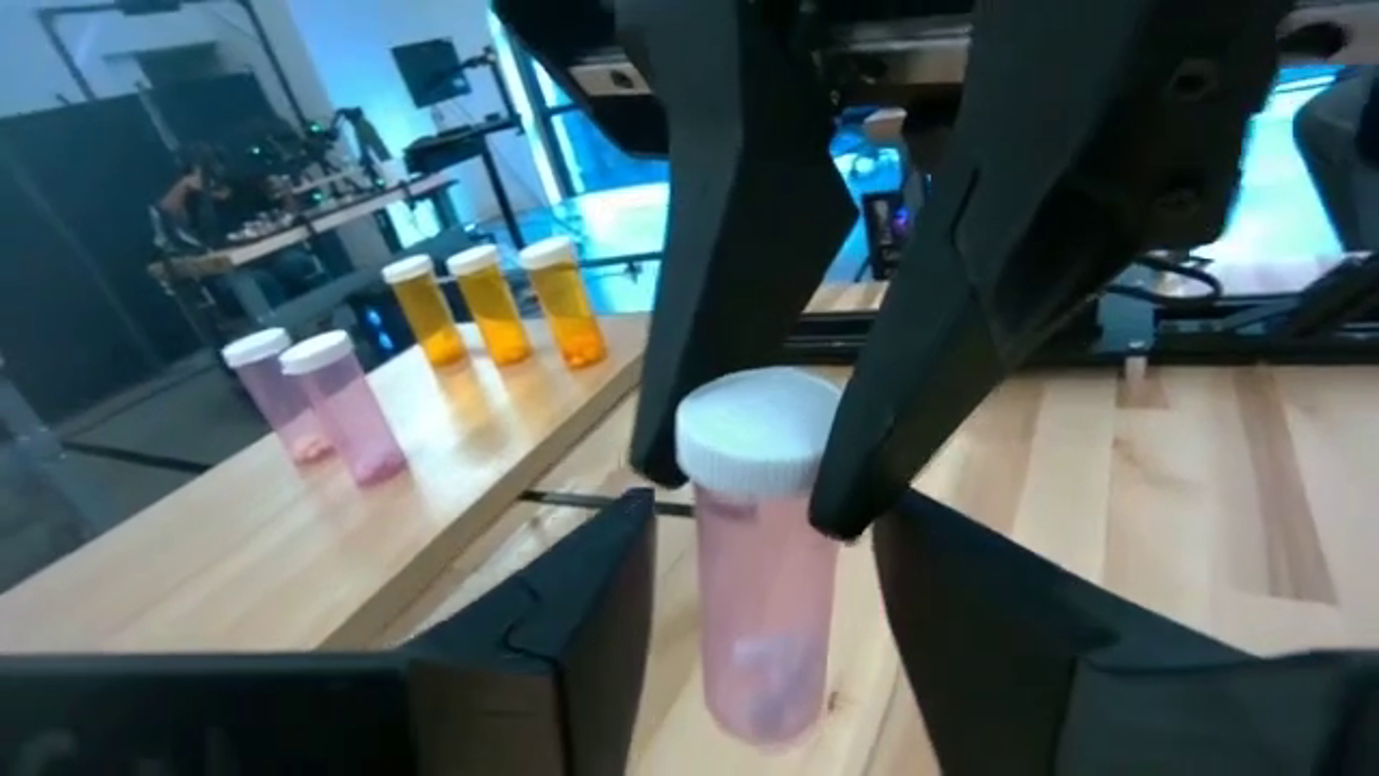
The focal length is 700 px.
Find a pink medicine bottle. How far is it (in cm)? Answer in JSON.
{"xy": [251, 354], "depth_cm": 30.7}
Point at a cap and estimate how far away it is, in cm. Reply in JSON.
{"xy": [755, 419], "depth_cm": 10.0}
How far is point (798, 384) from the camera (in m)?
0.11
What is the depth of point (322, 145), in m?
3.31
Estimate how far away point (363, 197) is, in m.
3.30
